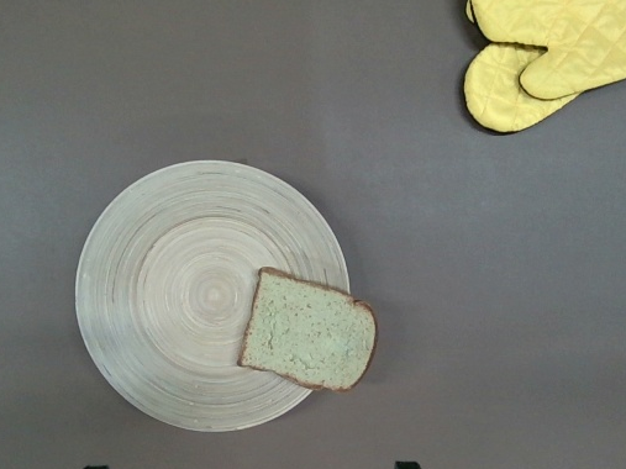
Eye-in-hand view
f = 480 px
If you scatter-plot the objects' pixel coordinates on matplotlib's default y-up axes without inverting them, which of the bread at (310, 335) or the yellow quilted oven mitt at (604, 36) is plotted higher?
the bread
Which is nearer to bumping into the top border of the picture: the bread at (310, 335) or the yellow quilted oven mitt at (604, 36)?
the yellow quilted oven mitt
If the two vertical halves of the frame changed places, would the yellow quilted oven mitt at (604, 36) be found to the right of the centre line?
no
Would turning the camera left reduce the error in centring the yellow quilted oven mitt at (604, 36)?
no
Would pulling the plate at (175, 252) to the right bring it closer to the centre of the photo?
yes
